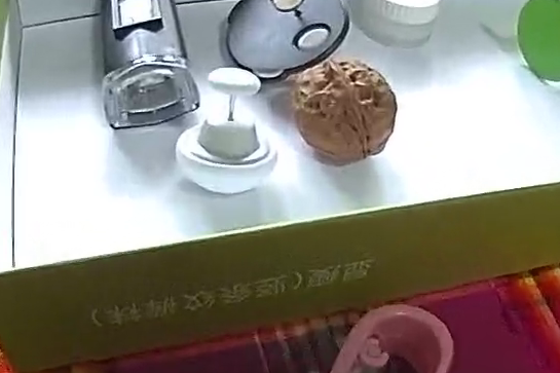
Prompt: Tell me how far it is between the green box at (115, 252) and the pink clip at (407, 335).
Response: ~6.2 centimetres

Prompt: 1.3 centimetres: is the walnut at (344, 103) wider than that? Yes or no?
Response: yes

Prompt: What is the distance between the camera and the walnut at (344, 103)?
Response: ~16.2 centimetres

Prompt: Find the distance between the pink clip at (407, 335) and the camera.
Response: ~13.2 centimetres

